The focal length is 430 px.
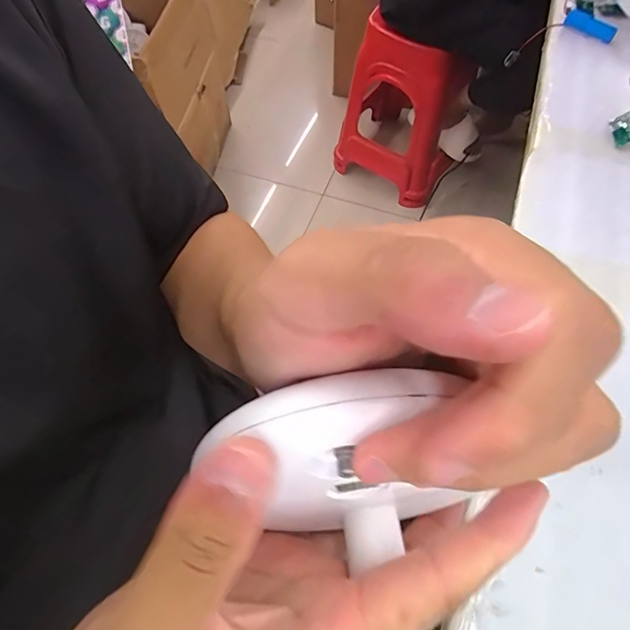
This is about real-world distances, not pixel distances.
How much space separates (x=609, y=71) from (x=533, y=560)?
0.622m

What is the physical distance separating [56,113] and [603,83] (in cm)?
68.1

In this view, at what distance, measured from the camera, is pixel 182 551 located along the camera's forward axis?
0.329ft

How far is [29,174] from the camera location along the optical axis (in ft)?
0.581

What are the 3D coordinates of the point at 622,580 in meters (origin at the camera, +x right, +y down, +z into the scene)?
(0.190, 0.164, 0.259)

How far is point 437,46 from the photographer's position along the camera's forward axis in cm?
107.9

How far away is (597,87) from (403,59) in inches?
27.20

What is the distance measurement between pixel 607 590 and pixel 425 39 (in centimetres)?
121.7

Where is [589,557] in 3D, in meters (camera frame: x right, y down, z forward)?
(0.174, 0.153, 0.265)

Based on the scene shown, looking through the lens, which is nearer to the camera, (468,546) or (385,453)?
(385,453)

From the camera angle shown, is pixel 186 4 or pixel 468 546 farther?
pixel 186 4

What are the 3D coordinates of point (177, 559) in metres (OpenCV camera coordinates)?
(-0.031, 0.056, 0.100)

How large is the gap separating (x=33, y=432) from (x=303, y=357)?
0.155 metres

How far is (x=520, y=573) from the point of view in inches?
10.44

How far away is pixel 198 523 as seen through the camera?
0.336ft

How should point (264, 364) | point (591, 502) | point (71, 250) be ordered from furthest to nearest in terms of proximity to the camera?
1. point (591, 502)
2. point (71, 250)
3. point (264, 364)

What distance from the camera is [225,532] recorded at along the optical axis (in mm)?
102

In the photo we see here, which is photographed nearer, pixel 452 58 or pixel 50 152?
pixel 50 152

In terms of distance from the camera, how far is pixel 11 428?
18.5cm

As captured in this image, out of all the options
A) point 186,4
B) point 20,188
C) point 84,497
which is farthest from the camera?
point 186,4

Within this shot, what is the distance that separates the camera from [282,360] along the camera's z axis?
11.3 centimetres

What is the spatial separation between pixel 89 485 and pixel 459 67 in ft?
3.991

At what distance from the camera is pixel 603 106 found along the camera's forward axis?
1.915 ft
